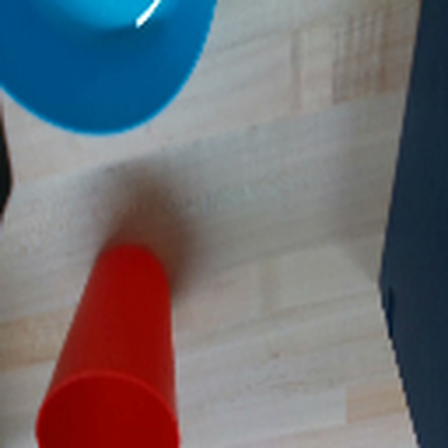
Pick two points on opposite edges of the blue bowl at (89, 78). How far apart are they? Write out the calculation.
Actual size: about 4.4 cm
Edge pixels: (108, 29), (108, 131)
Size in the image = 131 - 29 = 102 px
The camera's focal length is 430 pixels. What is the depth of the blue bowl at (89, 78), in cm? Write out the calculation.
Depth = focal length * actual size / size in the image = 430 * 4.4 / 102 = 18.5 cm
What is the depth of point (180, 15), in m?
0.19
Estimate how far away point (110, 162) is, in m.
0.23
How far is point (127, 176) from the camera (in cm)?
23.7
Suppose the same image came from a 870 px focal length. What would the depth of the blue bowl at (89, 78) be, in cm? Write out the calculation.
Depth = focal length * actual size / size in the image = 870 * 4.4 / 102 = 37.5 cm
